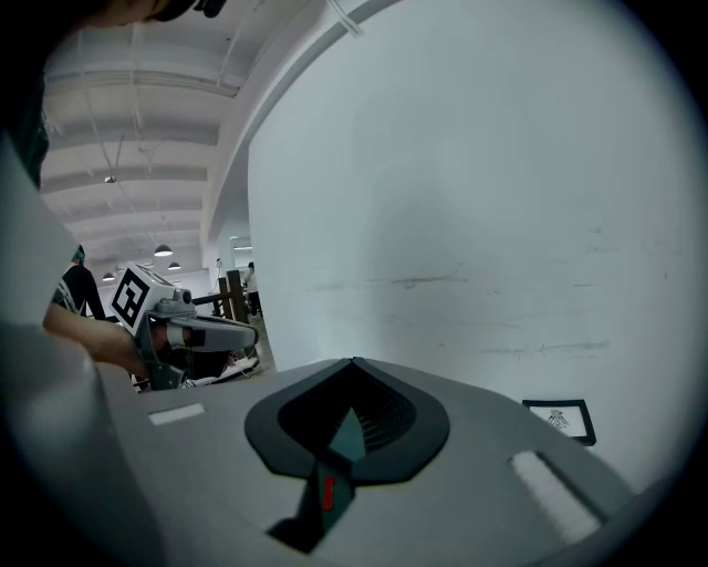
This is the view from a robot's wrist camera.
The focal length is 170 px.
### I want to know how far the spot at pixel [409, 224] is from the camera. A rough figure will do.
About 336 millimeters from the camera.

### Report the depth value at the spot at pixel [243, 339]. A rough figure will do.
167 millimeters or so.

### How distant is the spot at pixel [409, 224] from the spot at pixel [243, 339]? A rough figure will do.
They're about 352 millimeters apart.

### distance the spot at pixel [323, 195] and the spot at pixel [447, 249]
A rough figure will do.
About 391 millimeters, straight-line.

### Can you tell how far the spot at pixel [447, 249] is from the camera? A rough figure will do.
It's roughly 297 millimeters from the lens.

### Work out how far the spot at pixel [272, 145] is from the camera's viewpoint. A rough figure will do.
It's 667 millimeters away.

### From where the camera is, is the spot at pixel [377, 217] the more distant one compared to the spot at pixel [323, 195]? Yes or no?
no

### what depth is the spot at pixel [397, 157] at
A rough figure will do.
It's 322 millimeters away.

